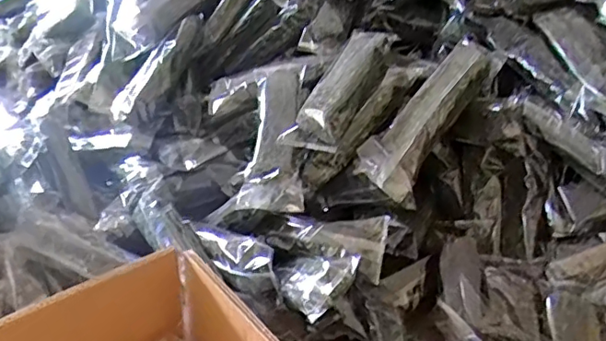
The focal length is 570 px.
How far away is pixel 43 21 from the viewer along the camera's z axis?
53.91 inches

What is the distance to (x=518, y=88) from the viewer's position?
0.98 m

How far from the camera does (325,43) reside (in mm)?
1116

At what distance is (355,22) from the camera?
3.862 ft

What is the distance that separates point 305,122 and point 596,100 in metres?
0.42

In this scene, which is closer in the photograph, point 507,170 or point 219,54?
point 507,170

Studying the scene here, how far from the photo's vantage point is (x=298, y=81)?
1022 millimetres

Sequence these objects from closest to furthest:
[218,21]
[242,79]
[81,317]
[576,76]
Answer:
[81,317], [576,76], [242,79], [218,21]

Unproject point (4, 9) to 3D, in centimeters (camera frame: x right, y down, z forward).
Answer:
(-81.3, -43.7, 155.3)

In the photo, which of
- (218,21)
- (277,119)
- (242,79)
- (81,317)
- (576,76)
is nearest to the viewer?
(81,317)

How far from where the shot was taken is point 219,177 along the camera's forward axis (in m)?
1.06

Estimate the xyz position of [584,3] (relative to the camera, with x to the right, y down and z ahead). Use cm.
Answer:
(46.1, -27.4, 93.6)

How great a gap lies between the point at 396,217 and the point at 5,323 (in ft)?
1.85

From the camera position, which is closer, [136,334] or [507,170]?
[136,334]

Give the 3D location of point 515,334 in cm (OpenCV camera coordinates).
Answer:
(29.3, 22.5, 78.6)

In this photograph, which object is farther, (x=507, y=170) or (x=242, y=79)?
(x=242, y=79)

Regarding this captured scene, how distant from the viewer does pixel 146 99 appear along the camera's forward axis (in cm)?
112.3

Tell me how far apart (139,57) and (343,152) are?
52.8 centimetres

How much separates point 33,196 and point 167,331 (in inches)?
24.20

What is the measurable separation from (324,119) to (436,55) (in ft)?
1.24

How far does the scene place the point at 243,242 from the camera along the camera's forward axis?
2.830 ft

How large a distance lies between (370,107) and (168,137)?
49.1 cm

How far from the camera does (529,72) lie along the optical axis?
3.085ft
